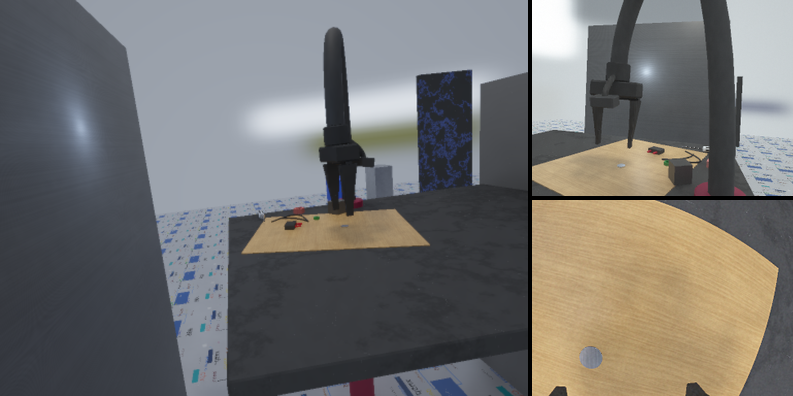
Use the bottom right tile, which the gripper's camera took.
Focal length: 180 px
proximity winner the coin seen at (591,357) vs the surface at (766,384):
coin seen at (591,357)
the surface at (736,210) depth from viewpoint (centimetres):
18.3
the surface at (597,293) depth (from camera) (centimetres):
14.3
